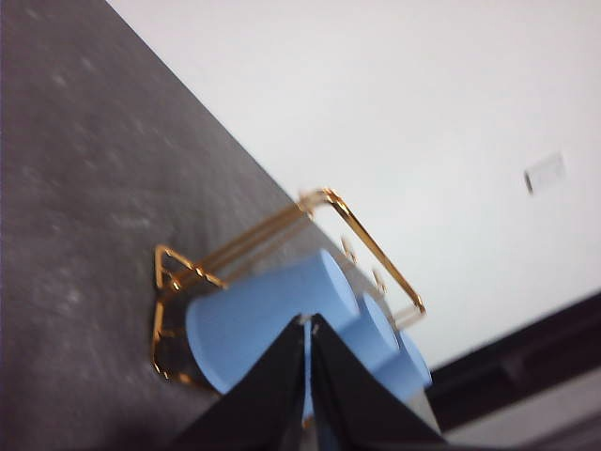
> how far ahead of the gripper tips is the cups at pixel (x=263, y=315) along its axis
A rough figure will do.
Still 15 centimeters.
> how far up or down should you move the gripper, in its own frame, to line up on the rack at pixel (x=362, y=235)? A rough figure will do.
The TCP, moving up or down in gripper coordinates to center on the rack at pixel (x=362, y=235), needs to go 7 centimeters down.
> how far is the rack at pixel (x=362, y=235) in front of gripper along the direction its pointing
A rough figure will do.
Looks like 24 centimeters.
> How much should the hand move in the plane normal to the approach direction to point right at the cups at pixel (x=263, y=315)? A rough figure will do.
You'd move 3 centimeters to the left and 9 centimeters down.
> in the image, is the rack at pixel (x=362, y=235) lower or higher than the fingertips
In the image, the rack at pixel (x=362, y=235) appears higher than the fingertips.
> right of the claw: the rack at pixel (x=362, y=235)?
Yes
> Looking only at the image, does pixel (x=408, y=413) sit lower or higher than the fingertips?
Pixel (x=408, y=413) is lower in the image.
